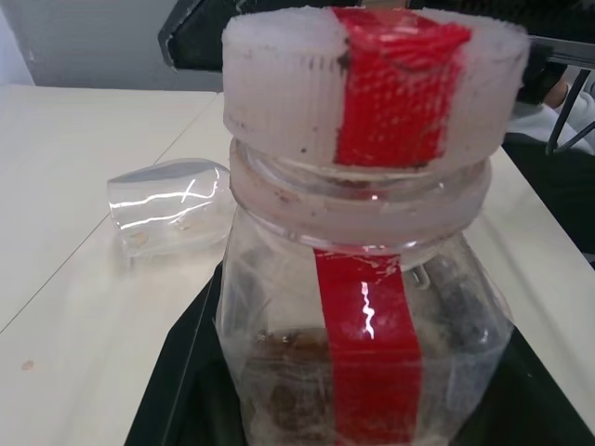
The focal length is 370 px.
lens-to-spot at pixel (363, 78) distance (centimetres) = 6.2
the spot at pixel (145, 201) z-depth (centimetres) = 27.6
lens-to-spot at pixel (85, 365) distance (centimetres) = 22.0
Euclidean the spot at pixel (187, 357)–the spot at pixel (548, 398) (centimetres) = 5.9
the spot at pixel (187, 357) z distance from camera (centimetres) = 6.1
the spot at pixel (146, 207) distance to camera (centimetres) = 27.6
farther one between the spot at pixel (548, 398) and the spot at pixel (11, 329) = spot at pixel (11, 329)
